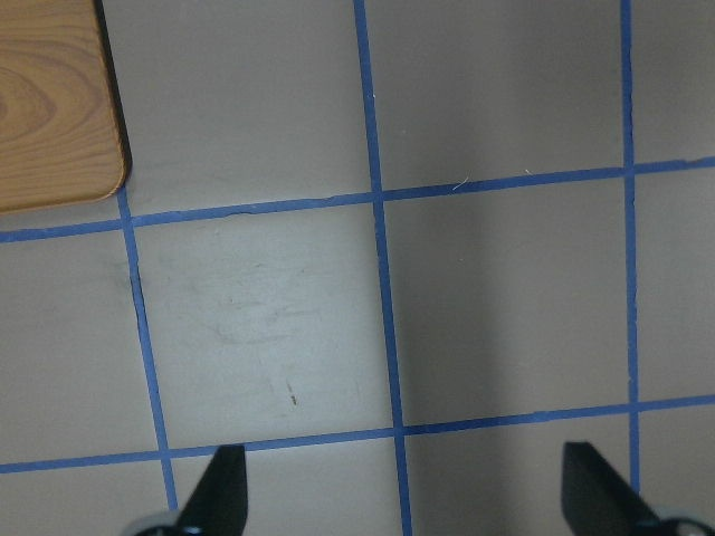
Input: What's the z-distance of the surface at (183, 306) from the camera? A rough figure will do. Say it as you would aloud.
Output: Fifty-one centimetres
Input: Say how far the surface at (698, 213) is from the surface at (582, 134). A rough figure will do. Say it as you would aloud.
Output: Fourteen centimetres
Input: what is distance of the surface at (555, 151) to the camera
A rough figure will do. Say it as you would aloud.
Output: Forty-nine centimetres
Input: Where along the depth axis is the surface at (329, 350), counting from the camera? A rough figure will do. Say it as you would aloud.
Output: Fifty-two centimetres
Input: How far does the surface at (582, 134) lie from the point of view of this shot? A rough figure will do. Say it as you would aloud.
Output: Forty-nine centimetres
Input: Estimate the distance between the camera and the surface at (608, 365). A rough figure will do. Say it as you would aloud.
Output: Fifty-two centimetres
